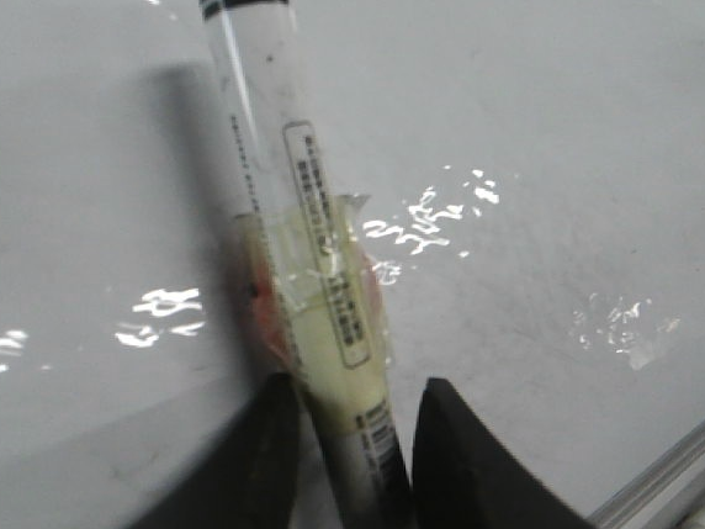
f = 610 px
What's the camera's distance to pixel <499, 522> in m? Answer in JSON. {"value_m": 0.071}
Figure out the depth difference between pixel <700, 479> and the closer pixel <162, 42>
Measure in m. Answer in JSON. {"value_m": 0.095}
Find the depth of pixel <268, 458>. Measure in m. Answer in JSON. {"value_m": 0.084}
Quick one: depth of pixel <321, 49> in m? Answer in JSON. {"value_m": 0.139}
